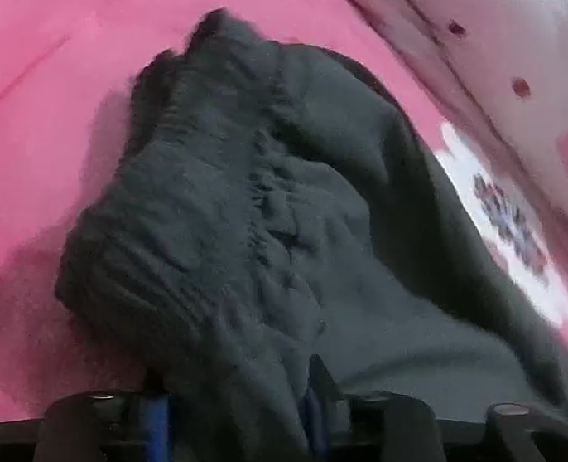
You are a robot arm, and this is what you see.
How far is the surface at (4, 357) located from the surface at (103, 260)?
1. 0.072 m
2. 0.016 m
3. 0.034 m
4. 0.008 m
3
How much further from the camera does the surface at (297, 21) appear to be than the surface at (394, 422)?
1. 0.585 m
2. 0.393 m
2
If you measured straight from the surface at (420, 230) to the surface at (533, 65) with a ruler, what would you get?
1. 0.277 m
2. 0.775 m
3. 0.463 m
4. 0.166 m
3
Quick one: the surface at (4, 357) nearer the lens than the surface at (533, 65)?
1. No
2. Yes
2
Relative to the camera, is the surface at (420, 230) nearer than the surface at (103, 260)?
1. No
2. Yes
1
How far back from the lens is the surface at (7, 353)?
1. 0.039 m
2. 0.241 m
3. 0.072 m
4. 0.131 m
4
